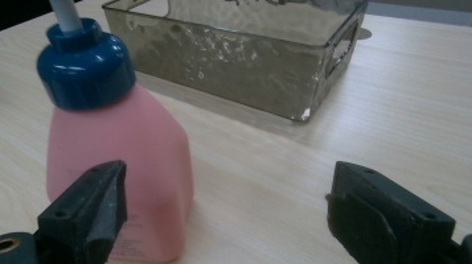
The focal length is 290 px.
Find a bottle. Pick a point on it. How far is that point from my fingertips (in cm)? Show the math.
Where the fingertips would meet: pixel (223, 173), depth ≈ 11.2 cm
Bottle: pixel (113, 123), depth ≈ 12.2 cm
Forward = object depth − fingertip depth = 12.2 − 11.2 = 1.0 cm
Right of the fingertips ≈ -4.6 cm
Down from the fingertips ≈ -2.1 cm
Total distance = √(forward² + right² + down²) = √(1.0² + (-4.6)² + (-2.1)²) = 5.2 cm
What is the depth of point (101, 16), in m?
0.54
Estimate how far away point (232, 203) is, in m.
0.22
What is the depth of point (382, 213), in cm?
7.4
